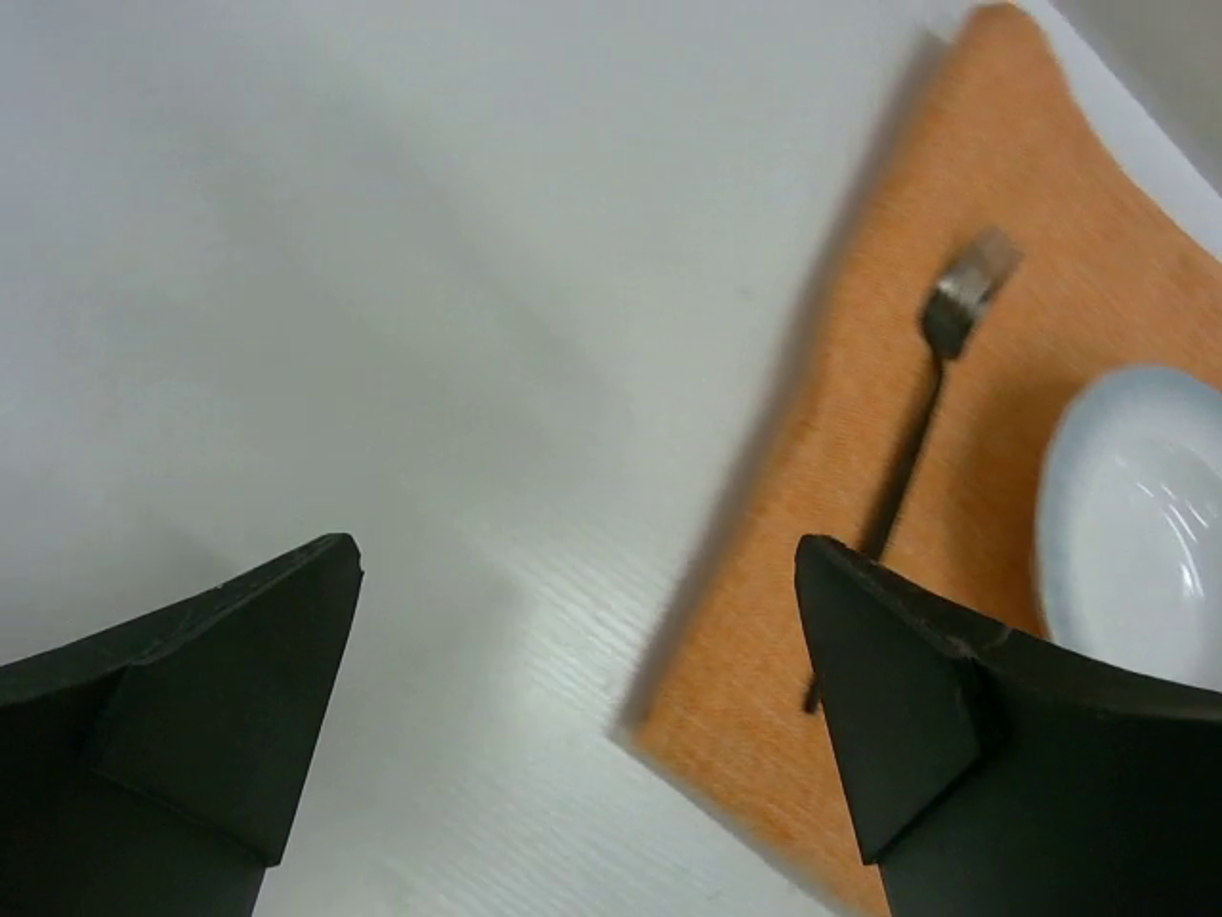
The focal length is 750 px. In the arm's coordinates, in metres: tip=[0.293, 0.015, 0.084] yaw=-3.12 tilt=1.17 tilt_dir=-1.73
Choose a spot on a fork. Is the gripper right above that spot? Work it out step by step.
Fork: pixel (927, 402)
Going straight down, the gripper lands at: (488, 585)
Offset right in the picture: about 0.167 m
Offset up in the picture: about 0.073 m
Picture right, in the arm's axes = (cos(yaw), sin(yaw)) = (cos(-3.12), sin(-3.12)) = (-1.000, -0.022)
Picture up, in the arm's axes = (-sin(yaw), cos(yaw)) = (0.022, -1.000)
Move = offset right * picture right + offset up * picture up = 0.167 * (-1.000, -0.022) + 0.073 * (0.022, -1.000) = (-0.165, -0.077) m
New position = tip + move = (0.293, 0.015) + (-0.165, -0.077) = (0.128, -0.062) m
Distance to move = sqrt((-0.165)^2 + (-0.077)^2) = 0.182 m
Lined up (within 0.02 m)? 0.182 >= 0.02, so no
